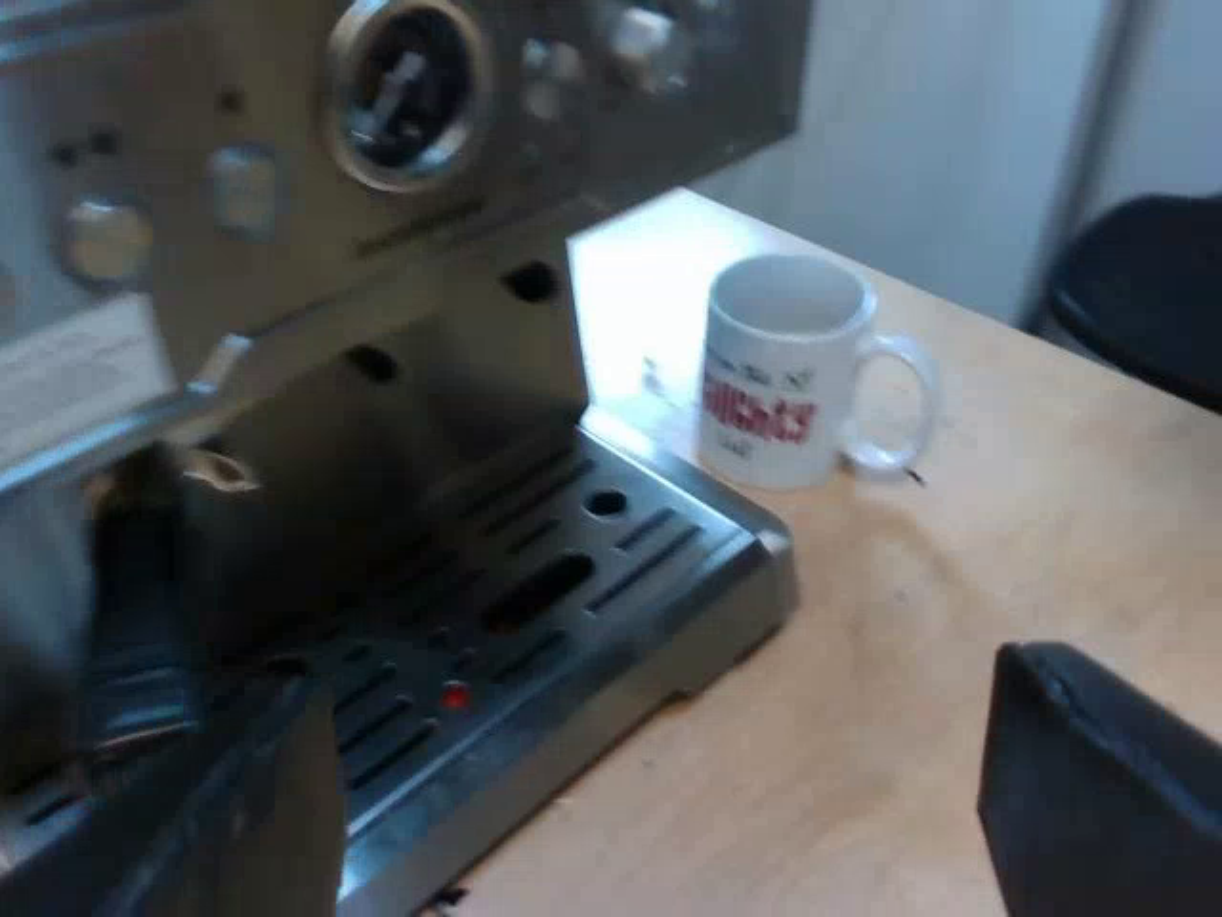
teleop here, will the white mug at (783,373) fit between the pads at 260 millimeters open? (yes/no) yes
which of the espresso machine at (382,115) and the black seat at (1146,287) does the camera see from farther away the black seat
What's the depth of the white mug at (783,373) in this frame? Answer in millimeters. about 531 millimeters
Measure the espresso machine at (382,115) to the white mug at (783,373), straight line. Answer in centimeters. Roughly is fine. about 30 centimeters
